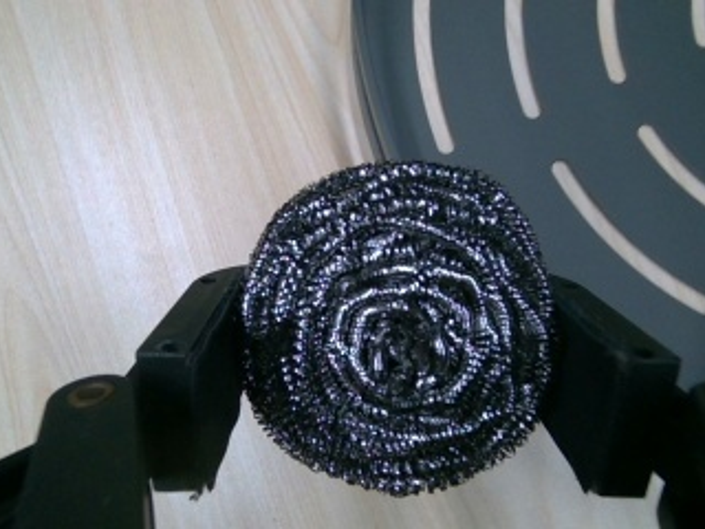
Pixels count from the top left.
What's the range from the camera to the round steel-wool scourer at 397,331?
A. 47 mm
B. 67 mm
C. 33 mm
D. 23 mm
B
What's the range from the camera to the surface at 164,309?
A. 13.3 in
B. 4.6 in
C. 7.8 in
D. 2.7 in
C
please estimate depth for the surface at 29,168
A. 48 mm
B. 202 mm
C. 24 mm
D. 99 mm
B
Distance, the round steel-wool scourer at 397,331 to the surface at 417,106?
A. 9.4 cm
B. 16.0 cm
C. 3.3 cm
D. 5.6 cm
B
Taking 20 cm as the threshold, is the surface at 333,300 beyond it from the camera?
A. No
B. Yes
A
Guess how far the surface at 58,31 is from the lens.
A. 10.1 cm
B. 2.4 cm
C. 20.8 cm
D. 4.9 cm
C
